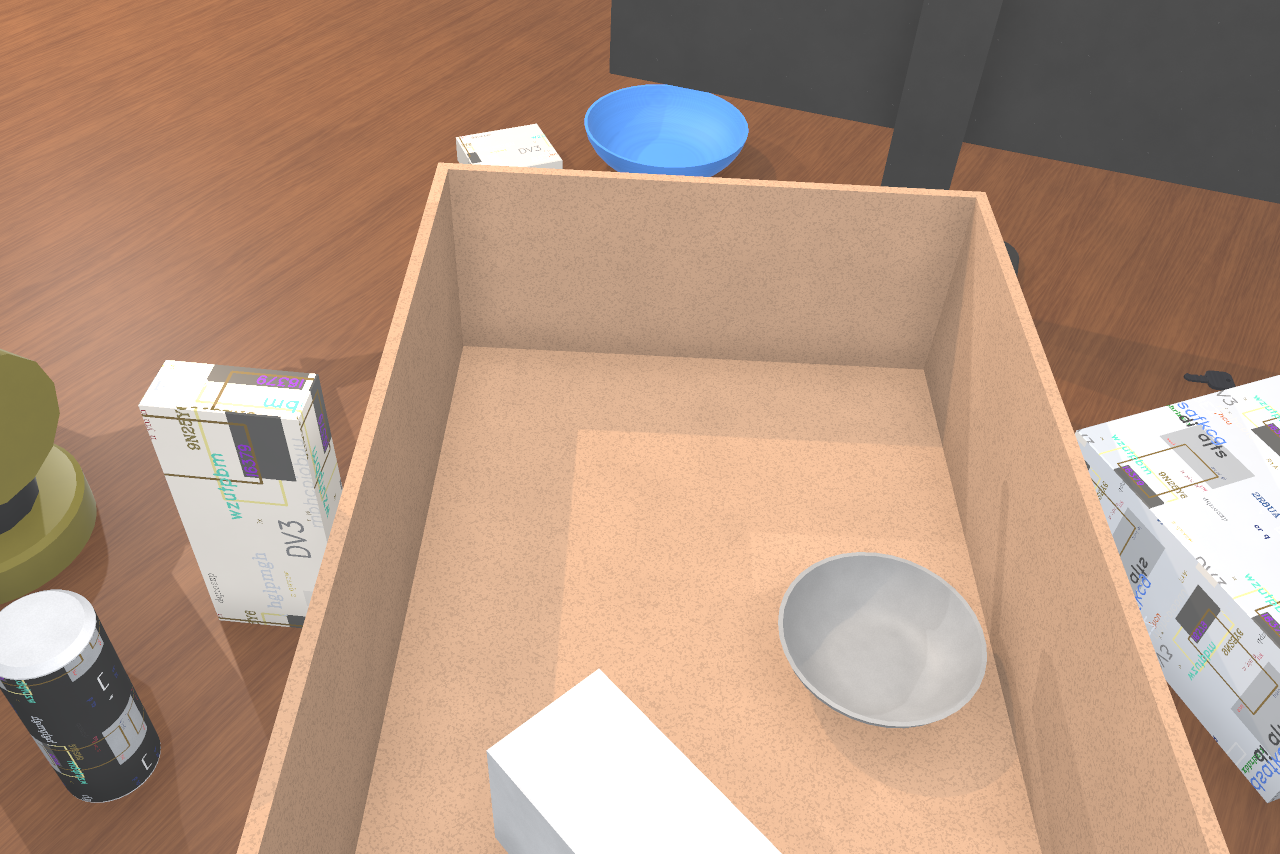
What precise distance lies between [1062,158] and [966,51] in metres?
0.13

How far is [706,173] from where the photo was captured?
1.06 metres

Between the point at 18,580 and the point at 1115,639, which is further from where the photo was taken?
the point at 18,580

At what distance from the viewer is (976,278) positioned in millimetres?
786

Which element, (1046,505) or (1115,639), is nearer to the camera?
(1115,639)

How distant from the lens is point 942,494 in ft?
2.66

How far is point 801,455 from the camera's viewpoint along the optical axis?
834 millimetres

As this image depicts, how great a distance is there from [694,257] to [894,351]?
0.19m

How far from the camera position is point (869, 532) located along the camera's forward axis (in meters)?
0.78

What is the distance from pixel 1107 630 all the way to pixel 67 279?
0.86 metres

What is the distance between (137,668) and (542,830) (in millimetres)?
306

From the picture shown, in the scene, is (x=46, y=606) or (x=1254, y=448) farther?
(x=1254, y=448)

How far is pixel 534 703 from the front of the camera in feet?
2.20

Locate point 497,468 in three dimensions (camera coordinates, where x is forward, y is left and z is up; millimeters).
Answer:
(809, 105, -31)

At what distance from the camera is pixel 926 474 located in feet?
2.71

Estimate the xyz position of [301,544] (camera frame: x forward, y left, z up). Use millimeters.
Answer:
(643, 199, -69)

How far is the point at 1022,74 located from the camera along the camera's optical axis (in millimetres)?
848
